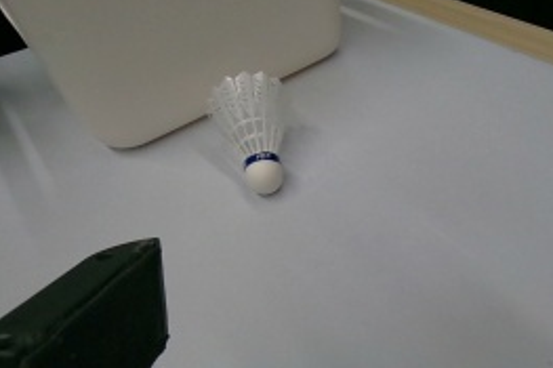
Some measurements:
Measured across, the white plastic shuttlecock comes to 4.2cm.
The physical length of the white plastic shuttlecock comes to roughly 7.9cm.
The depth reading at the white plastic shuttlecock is 31.3cm.
